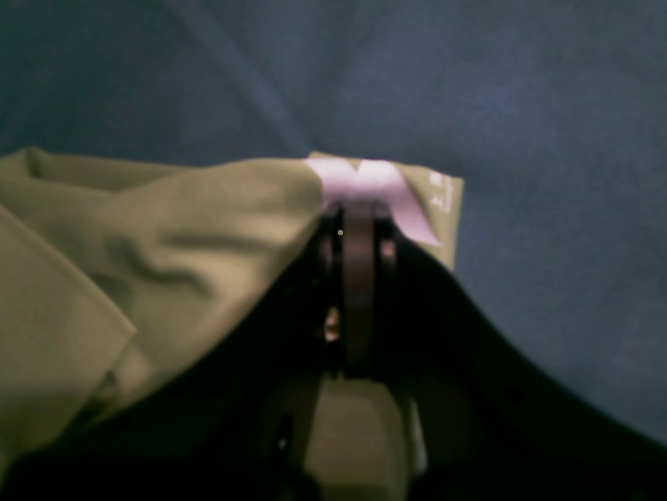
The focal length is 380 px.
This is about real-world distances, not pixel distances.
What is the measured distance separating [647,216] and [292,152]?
111 millimetres

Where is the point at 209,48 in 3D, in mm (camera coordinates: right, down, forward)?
(-47, -77, 149)

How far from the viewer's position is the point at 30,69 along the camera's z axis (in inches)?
6.96

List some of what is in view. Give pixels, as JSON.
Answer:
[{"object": "small pale label", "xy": [373, 182]}]

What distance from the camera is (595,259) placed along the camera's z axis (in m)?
0.102

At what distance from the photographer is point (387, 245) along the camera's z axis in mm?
93

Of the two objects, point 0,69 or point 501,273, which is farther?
point 0,69

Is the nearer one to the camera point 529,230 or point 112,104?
point 529,230

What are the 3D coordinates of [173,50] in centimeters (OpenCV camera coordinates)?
(-6.2, -7.8, 15.4)

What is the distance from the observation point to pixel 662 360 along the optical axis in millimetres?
95

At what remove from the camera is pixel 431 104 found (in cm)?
12.0

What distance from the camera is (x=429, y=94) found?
0.120m

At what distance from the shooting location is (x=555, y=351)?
0.339 ft

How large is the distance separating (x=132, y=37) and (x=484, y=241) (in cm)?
15.9

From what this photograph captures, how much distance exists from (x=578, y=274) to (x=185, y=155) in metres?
0.141

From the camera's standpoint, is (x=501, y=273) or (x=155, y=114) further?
(x=155, y=114)

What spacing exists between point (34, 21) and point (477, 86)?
0.193 m

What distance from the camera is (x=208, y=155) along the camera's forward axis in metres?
0.147
